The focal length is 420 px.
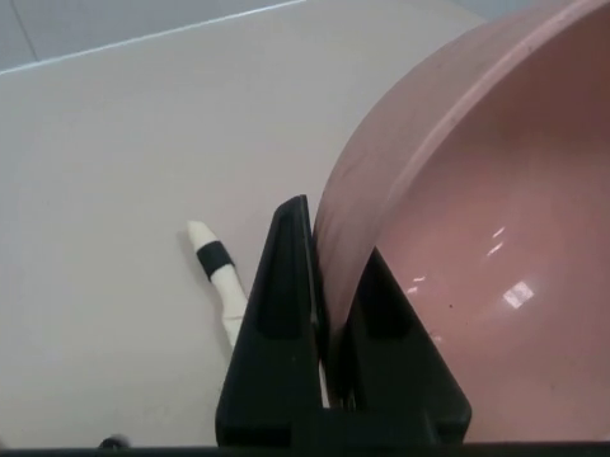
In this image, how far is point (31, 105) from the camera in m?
0.392

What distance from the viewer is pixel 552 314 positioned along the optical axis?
0.153 metres

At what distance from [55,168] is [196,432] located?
0.251 meters

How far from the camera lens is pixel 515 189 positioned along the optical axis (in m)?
0.146

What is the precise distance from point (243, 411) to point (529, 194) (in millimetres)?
126

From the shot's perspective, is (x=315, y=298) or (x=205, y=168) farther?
(x=205, y=168)

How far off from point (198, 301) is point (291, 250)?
0.220 meters

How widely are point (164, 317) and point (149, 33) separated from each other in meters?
0.394

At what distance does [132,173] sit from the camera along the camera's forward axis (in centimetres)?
35.9

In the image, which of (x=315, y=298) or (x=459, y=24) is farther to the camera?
(x=459, y=24)

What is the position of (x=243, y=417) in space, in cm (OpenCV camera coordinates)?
(-0.9, 2.9, 6.3)

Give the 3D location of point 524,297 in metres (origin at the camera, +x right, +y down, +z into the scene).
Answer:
(0.079, 0.025, 0.155)

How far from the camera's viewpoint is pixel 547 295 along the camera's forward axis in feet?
0.505

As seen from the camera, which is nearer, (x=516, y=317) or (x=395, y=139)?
(x=395, y=139)

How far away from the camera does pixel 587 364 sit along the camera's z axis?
147 millimetres

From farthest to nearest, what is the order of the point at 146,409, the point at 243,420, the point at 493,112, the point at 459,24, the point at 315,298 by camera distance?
the point at 459,24 > the point at 146,409 > the point at 493,112 > the point at 315,298 > the point at 243,420

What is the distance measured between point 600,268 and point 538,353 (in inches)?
1.43

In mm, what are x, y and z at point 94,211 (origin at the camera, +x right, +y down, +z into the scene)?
(-169, -14, 327)

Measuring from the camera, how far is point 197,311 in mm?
289

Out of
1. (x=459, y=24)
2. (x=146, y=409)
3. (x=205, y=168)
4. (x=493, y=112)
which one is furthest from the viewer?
(x=459, y=24)

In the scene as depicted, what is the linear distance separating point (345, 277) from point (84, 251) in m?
0.283

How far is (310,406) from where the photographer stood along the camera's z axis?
63mm

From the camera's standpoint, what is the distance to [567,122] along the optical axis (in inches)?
5.07
